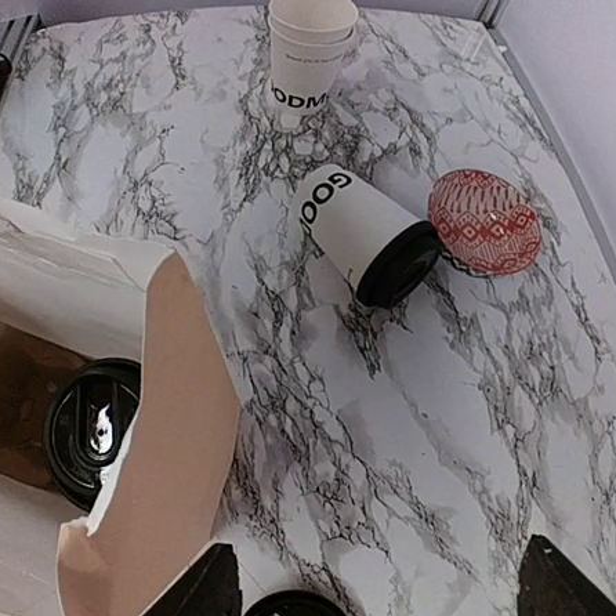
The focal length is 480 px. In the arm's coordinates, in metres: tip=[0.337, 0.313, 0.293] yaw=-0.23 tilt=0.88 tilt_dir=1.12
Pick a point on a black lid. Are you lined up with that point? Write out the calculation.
Black lid: pixel (409, 256)
Where the gripper would land if it went straight down: (285, 530)
Error right in the picture ≈ 0.079 m
Error up in the picture ≈ 0.205 m
Picture right, in the arm's axes = (cos(yaw), sin(yaw)) = (cos(-0.23), sin(-0.23)) = (0.974, -0.228)
Picture up, in the arm's axes = (-sin(yaw), cos(yaw)) = (0.228, 0.974)
Move = error right × picture right + error up × picture up = 0.079 × (0.974, -0.228) + 0.205 × (0.228, 0.974) = (0.124, 0.182) m
Target = tip + move = (0.337, 0.313) + (0.124, 0.182) = (0.461, 0.495) m
Distance to move = √(0.124² + 0.182²) = 0.220 m
Lined up (within 0.02 m)? 0.220 ≥ 0.02, so no
